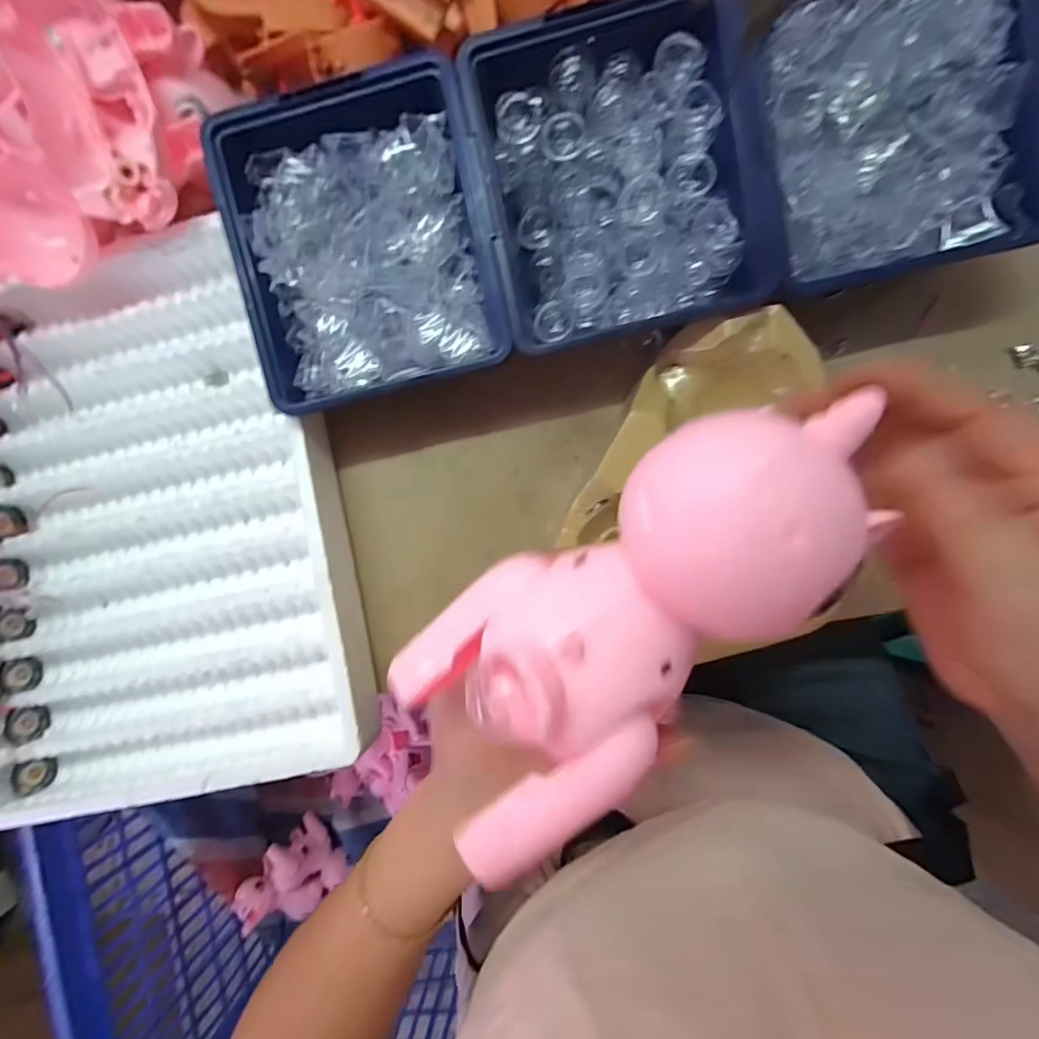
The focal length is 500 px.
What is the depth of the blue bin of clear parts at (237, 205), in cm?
29.1
